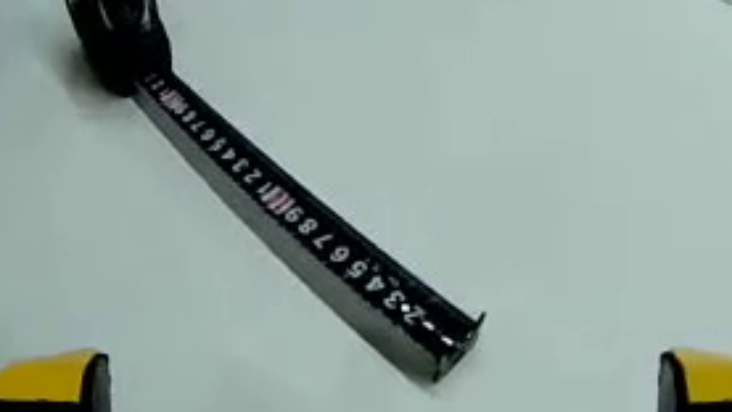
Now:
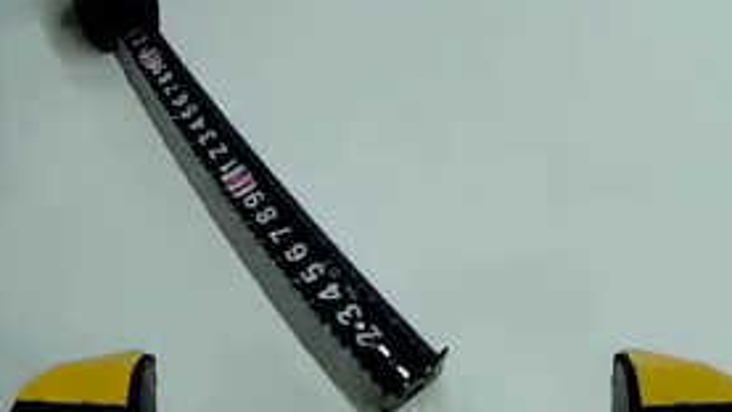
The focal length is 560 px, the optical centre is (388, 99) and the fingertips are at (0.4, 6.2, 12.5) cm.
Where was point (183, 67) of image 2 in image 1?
[205, 105]
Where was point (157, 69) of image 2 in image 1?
[179, 109]
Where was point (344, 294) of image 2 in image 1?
[388, 283]
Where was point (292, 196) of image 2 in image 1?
[328, 208]
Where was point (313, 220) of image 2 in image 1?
[350, 225]
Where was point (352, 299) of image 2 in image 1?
[395, 286]
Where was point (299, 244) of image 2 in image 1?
[341, 247]
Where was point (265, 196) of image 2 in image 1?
[304, 211]
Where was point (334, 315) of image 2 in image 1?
[381, 302]
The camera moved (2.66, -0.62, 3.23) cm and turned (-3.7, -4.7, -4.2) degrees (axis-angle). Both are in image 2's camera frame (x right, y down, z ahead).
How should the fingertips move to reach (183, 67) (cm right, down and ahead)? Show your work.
Same point in image 1: (205, 105)
Lens distortion: small
Without the rotation = (205, 105) rotated by (3.7, 4.7, 4.2) degrees = (256, 58)
Parallax in x = 256 - 183 = 73 px
Pixels from centre = 256 - 388 = -132 px
Depth = (focal length * move right - pixels from centre * move ahead) / parallax = (560 * 2.66 - (-132) * 3.23) / 73 = (1489.6 - (-426.36)) / 73 = 1915.96 / 73 = 26.2 cm
Right of the camera: about -10.1 cm
Down from the camera: about -1.6 cm
Offset = (right, down, depth) - fingertips = (-10.1, -1.6, 26.2) - (0.4, 6.2, 12.5) = (-10.5, -7.8, 13.7) cm
Between the fingers? no
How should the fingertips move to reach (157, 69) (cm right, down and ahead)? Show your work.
Same point in image 1: (179, 109)
Lens distortion: small
Without the rotation = (179, 109) rotated by (3.7, 4.7, 4.2) degrees = (231, 60)
Parallax in x = 231 - 157 = 74 px
Pixels from centre = 231 - 388 = -157 px
Depth = (focal length * move right - pixels from centre * move ahead) / parallax = (560 * 2.66 - (-157) * 3.23) / 74 = (1489.6 - (-507.11)) / 74 = 1996.71 / 74 = 27.0 cm
Right of the camera: about -11.9 cm
Down from the camera: about -1.5 cm
Offset = (right, down, depth) - fingertips = (-11.9, -1.5, 27.0) - (0.4, 6.2, 12.5) = (-12.3, -7.7, 14.5) cm
Between the fingers? no
